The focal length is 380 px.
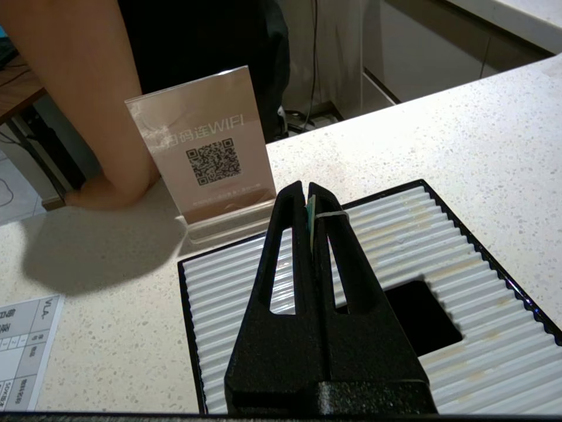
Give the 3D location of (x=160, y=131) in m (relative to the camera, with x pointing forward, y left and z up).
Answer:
(0.326, 0.103, 0.068)

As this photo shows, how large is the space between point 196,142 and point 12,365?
254 mm

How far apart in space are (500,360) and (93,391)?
11.71 inches

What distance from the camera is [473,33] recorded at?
2.519ft

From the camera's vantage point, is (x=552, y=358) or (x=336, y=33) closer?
(x=552, y=358)

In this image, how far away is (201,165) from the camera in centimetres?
36.0

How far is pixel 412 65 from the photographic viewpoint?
103.6cm

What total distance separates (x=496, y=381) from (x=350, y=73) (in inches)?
58.02

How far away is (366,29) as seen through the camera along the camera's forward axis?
4.045 ft

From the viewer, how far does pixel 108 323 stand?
345mm

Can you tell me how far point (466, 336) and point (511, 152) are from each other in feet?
1.10

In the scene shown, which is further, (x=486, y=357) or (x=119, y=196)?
(x=119, y=196)

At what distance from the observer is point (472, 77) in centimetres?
81.7

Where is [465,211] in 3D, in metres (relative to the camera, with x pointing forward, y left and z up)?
(0.365, -0.174, -0.001)

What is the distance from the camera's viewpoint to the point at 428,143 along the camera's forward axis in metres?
0.44

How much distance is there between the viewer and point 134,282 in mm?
374

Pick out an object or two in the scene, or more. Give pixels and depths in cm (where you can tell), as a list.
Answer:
- thin green tea bag tag (311,213)
- WiFi QR sign (202,141): 34.4 cm

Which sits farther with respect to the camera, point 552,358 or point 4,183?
point 4,183
